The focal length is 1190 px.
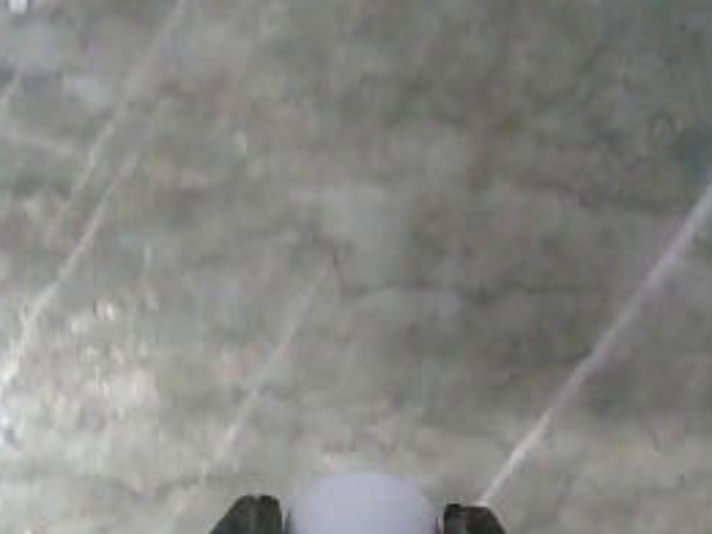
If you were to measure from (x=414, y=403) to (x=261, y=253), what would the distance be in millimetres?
34

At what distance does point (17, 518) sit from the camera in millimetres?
193

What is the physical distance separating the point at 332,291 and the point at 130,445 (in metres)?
0.041

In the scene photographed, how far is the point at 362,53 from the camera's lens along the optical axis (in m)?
0.173

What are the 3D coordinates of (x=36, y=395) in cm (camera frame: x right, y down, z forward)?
(-4.9, 2.0, 18.7)

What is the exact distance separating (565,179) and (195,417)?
0.068m

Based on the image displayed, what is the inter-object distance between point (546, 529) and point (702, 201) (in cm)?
5.9

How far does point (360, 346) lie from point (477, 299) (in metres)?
0.020

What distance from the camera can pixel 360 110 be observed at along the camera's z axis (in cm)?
17.5

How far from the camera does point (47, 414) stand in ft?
0.617

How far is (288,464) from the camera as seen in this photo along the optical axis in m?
0.190

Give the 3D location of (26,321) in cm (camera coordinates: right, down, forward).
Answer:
(-5.0, 0.9, 18.4)

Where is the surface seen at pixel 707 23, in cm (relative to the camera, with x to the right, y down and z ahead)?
(5.0, -3.5, 17.1)

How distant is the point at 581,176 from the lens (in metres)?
0.177

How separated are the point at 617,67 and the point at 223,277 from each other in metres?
0.066

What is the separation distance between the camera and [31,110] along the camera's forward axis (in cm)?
17.5

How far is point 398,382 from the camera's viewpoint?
186 millimetres

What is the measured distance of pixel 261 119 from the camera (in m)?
0.175
